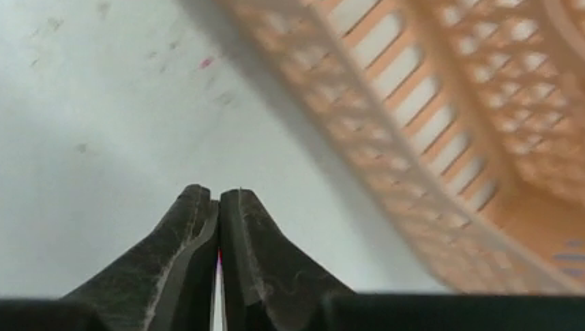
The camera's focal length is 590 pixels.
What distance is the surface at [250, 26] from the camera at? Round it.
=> 0.25 m
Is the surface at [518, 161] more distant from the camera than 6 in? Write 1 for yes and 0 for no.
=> 1
